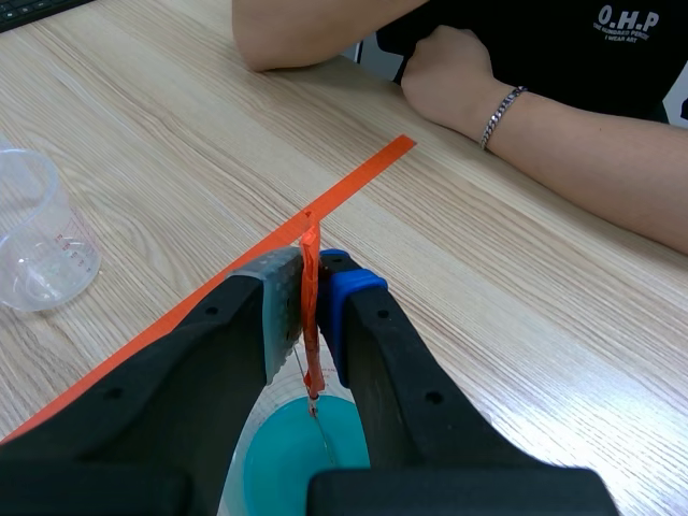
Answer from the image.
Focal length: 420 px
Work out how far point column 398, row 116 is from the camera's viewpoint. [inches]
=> 17.2 inches
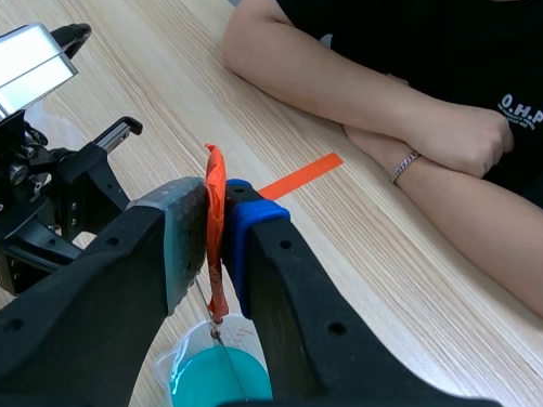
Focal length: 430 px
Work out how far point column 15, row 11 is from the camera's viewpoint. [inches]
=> 22.8 inches
